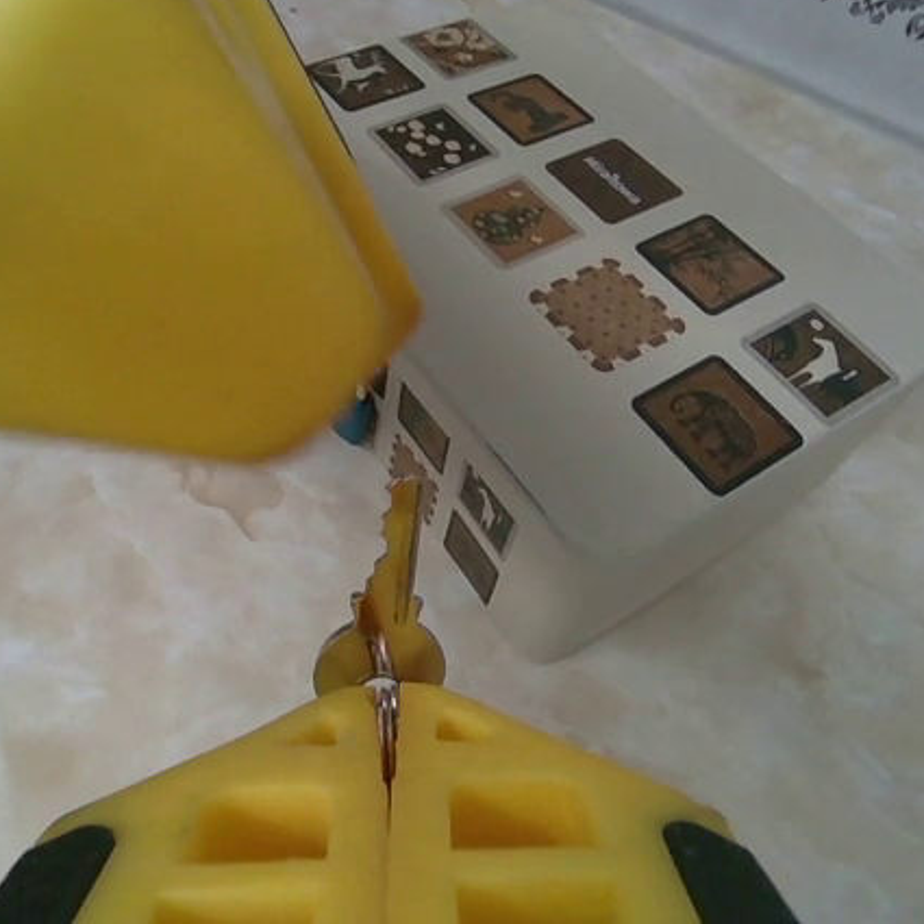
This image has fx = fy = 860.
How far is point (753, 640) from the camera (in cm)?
30.8
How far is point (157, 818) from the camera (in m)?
0.065
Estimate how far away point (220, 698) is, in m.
0.284
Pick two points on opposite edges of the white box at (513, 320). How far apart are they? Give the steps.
Real span: about 18.7 cm
Endpoints: (375, 446), (720, 134)
Span in the image = sqrt((720 - 375)^2 + (446 - 134)^2) = 465 px
